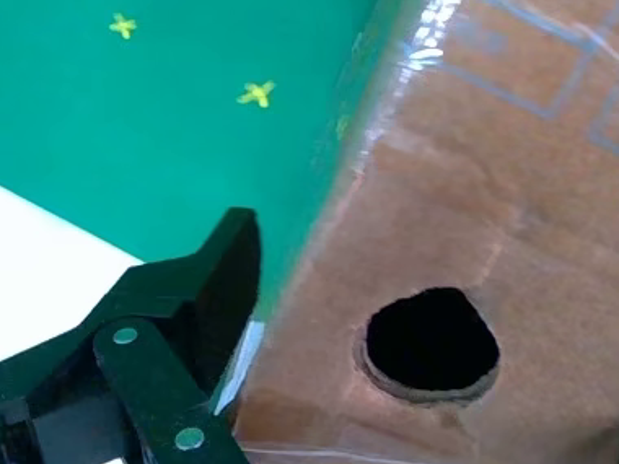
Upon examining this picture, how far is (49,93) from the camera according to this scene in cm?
38.3

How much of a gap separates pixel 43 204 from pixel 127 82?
0.335ft

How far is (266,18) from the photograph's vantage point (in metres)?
0.33

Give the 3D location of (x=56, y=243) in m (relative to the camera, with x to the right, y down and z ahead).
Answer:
(-0.151, 0.006, 0.440)

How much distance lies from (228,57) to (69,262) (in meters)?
0.18

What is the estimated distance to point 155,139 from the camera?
0.38 meters

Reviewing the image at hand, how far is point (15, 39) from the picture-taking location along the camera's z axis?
14.60 inches

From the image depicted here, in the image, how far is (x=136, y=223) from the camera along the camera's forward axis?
16.35 inches

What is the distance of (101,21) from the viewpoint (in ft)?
1.16

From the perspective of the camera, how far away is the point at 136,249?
425 millimetres

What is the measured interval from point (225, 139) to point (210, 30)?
5.8cm

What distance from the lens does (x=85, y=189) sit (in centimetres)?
41.1

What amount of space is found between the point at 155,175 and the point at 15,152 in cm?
8.3

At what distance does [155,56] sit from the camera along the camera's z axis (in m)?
0.36

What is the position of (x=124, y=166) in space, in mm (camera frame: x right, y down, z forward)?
(-100, -36, 396)

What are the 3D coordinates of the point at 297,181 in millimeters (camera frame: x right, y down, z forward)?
(-6, -27, 376)
